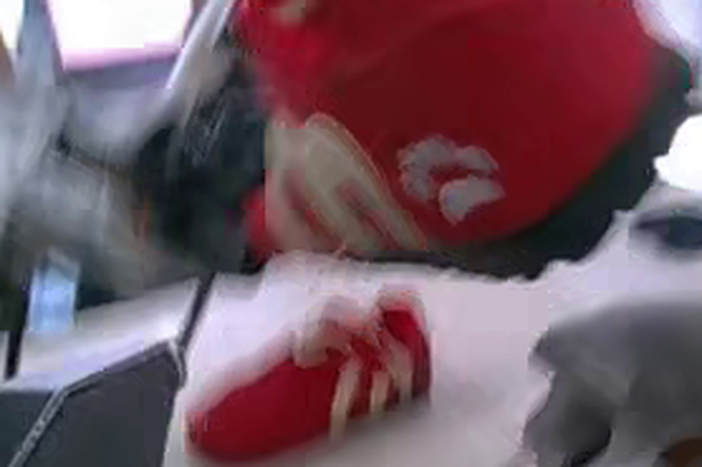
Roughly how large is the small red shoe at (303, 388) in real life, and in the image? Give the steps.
Physical span ≈ 16.2 cm
Edges: (190, 445), (425, 328)
Span in pixels = √((425 − 190)² + (445 − 328)²) = 263 px
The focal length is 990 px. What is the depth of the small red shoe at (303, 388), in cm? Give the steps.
Depth = focal length × physical span ÷ span in pixels = 990 × 16.2 ÷ 263 = 61.0 cm
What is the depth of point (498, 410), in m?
0.639
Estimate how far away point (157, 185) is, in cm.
30.5
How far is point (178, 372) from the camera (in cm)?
10.2
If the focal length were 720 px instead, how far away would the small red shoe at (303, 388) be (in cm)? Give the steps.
Depth = focal length × physical span ÷ span in pixels = 720 × 16.2 ÷ 263 = 44.3 cm
